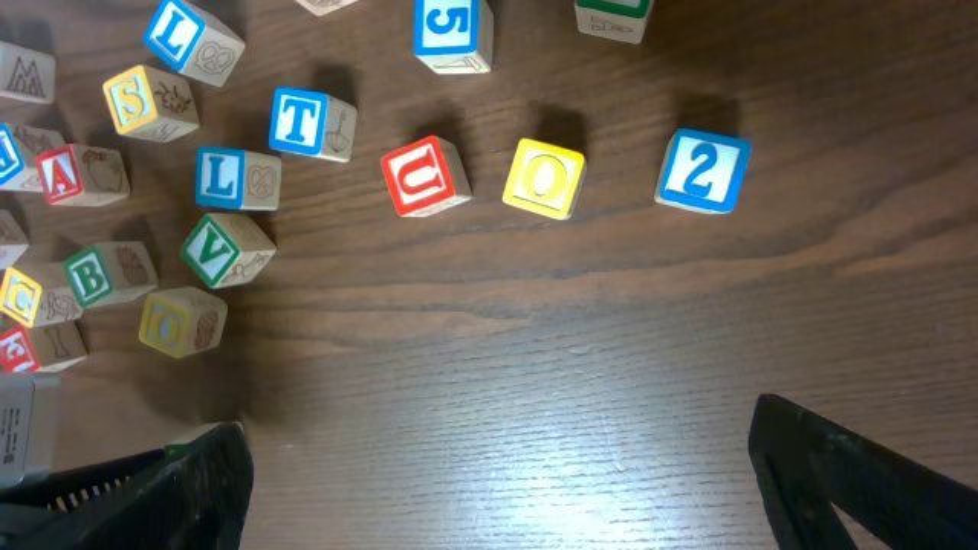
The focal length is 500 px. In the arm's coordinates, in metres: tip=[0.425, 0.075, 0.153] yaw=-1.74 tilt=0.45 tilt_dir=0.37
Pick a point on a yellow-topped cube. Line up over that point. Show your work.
Yellow-topped cube: at (147, 93)
Where the gripper would land: (562, 328)
Error right in the image ≈ -0.218 m
Error up in the image ≈ 0.122 m
Image right, in the arm's axes = (cos(yaw), sin(yaw)) = (cos(-1.74), sin(-1.74)) = (-0.168, -0.986)
Image up, in the arm's axes = (-sin(yaw), cos(yaw)) = (0.986, -0.168)
Move = error right × image right + error up × image up = -0.218 × (-0.168, -0.986) + 0.122 × (0.986, -0.168) = (0.157, 0.194) m
Target = tip + move = (0.425, 0.075) + (0.157, 0.194) = (0.582, 0.269) m
Distance to move = √(0.157² + 0.194²) = 0.250 m
Lined up already (within 0.02 m)? 0.250 ≥ 0.02, so no
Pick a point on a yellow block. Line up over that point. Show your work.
Yellow block: at (547, 167)
Where the gripper would land: (562, 328)
Error right in the image ≈ -0.004 m
Error up in the image ≈ 0.075 m
Image right, in the arm's axes = (cos(yaw), sin(yaw)) = (cos(-1.74), sin(-1.74)) = (-0.168, -0.986)
Image up, in the arm's axes = (-sin(yaw), cos(yaw)) = (0.986, -0.168)
Move = error right × image right + error up × image up = -0.004 × (-0.168, -0.986) + 0.075 × (0.986, -0.168) = (0.075, -0.009) m
Target = tip + move = (0.425, 0.075) + (0.075, -0.009) = (0.500, 0.066) m
Distance to move = √(0.075² + (-0.009)²) = 0.076 m
Lined up already (within 0.02 m)? 0.076 ≥ 0.02, so no
